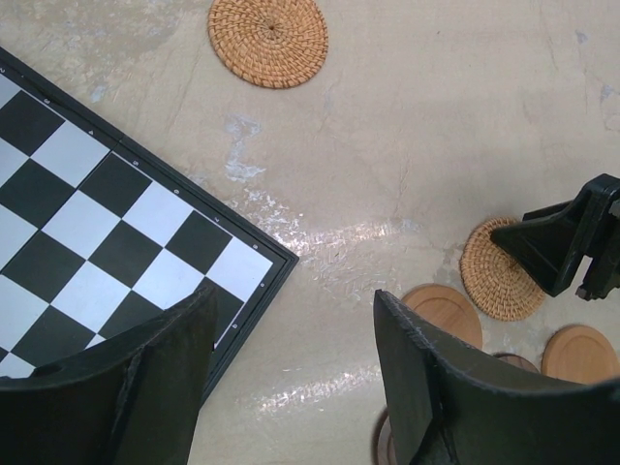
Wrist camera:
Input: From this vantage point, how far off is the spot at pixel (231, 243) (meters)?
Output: 0.282m
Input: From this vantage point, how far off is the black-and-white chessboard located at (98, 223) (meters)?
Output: 0.261m
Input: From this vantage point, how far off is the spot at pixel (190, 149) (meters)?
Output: 0.305m
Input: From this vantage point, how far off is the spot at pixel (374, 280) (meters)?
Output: 0.329m
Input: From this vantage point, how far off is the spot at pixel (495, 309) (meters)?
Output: 0.350m
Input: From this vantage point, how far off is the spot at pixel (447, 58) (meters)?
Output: 0.384m
